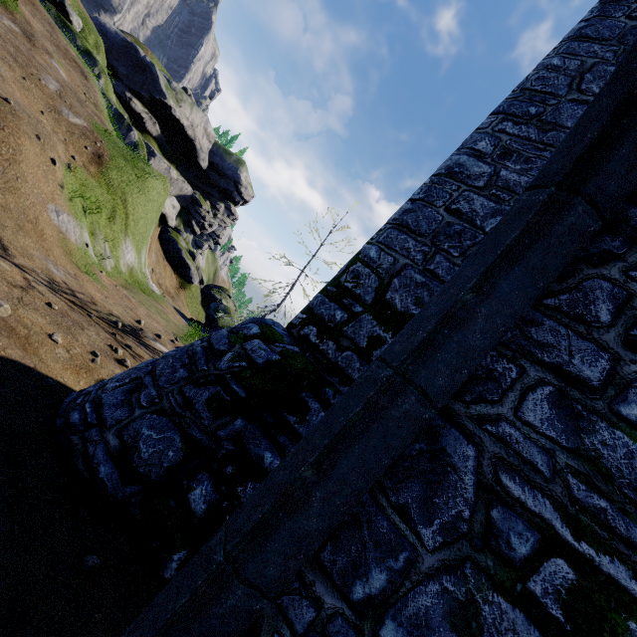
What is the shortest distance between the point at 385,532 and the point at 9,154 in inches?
573

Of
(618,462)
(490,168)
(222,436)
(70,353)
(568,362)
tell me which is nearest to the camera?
(618,462)

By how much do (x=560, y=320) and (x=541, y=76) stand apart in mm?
6464

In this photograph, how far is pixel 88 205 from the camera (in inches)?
611

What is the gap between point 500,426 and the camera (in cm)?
175

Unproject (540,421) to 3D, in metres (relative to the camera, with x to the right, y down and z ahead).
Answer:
(1.19, 0.55, 1.70)

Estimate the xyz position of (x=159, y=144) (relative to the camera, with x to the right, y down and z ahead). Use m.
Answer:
(-32.30, -35.34, 64.81)

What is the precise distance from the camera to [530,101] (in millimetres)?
5633

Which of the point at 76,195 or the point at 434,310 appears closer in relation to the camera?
the point at 434,310

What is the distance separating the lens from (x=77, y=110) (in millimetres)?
18750

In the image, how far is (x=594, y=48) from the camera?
566 centimetres

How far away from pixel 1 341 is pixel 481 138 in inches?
324

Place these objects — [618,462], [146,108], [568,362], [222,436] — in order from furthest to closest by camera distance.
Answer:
[146,108] > [222,436] > [568,362] > [618,462]

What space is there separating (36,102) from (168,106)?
5220 cm

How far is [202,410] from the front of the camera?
4035 mm

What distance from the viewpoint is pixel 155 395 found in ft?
13.7

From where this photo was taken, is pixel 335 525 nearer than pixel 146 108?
Yes

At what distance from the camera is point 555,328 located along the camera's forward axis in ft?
6.07

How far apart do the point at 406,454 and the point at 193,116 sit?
7897cm

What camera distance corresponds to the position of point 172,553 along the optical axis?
3.56m

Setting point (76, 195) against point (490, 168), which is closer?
point (490, 168)

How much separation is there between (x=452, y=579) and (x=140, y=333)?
11.1 m

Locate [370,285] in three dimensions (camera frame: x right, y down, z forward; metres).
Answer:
(0.85, -0.54, 5.18)
